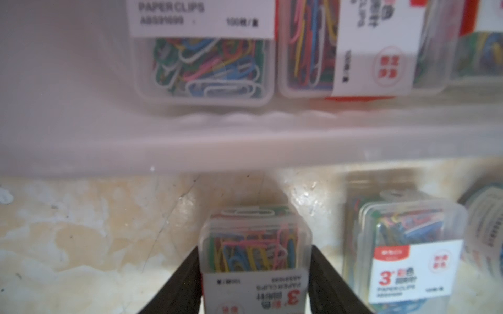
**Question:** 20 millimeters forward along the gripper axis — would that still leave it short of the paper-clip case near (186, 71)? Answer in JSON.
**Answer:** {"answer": false}

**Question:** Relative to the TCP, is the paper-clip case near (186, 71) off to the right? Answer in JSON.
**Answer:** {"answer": false}

